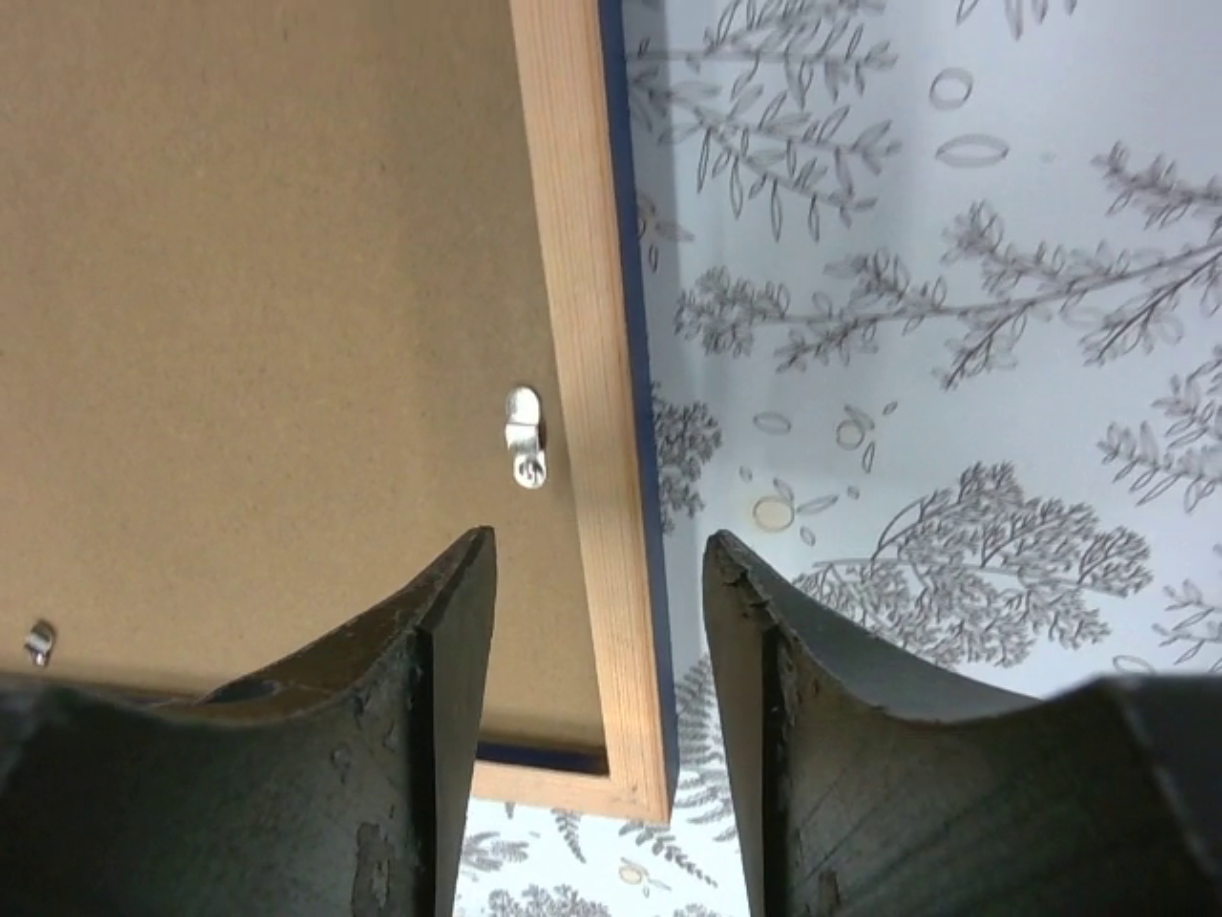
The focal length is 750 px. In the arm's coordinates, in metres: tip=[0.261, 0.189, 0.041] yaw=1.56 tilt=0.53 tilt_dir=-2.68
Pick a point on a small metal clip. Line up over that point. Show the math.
Small metal clip: at (524, 411)
Going straight down, the gripper lands at: (616, 512)
Offset right in the image ≈ -0.025 m
Offset up in the image ≈ 0.017 m
Image right, in the arm's axes = (cos(yaw), sin(yaw)) = (cos(1.56), sin(1.56)) = (0.011, 1.000)
Image up, in the arm's axes = (-sin(yaw), cos(yaw)) = (-1.000, 0.011)
Move = offset right × image right + offset up × image up = -0.025 × (0.011, 1.000) + 0.017 × (-1.000, 0.011) = (-0.017, -0.025) m
Target = tip + move = (0.261, 0.189) + (-0.017, -0.025) = (0.244, 0.164) m
Length of the move = √((-0.017)² + (-0.025)²) = 0.030 m
Lined up before the move (within 0.02 m)? 0.030 ≥ 0.02, so no
